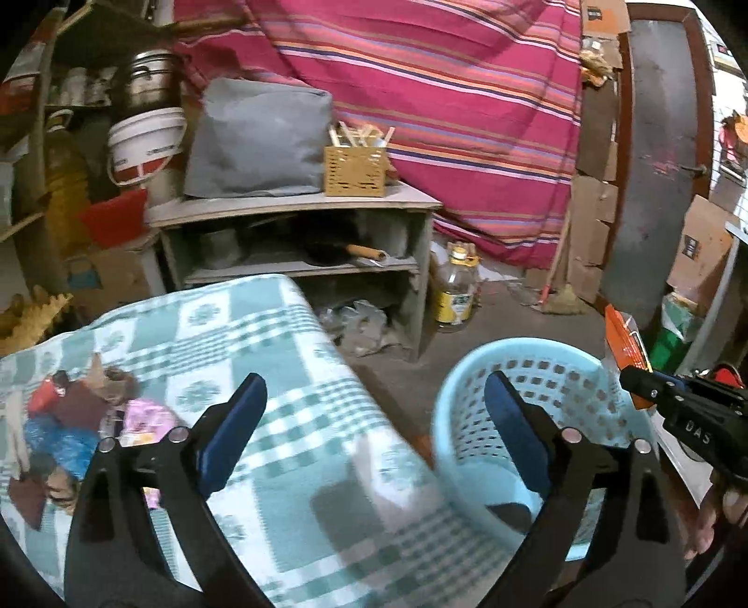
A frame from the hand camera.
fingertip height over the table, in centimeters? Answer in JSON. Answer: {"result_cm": 11.2}
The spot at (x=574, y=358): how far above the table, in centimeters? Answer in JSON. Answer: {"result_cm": 0.0}
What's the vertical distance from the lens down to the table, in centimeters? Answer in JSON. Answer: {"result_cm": 21.0}
